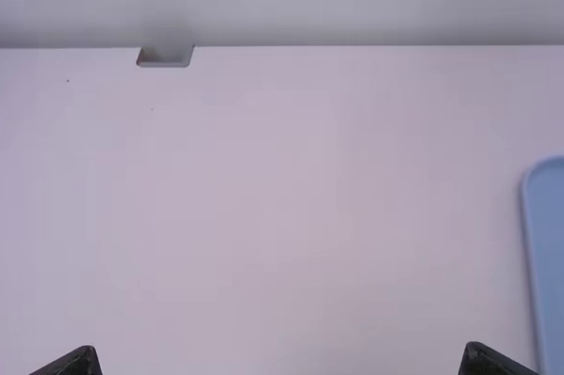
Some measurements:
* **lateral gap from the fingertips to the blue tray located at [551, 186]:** right: 22 cm
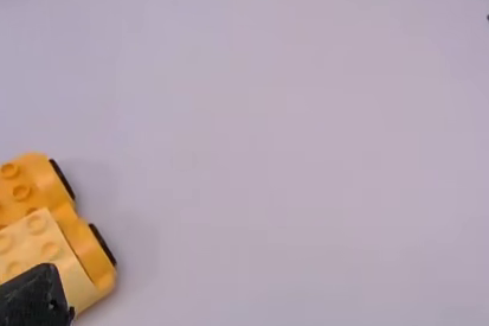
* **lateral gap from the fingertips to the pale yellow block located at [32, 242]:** left: 12 cm
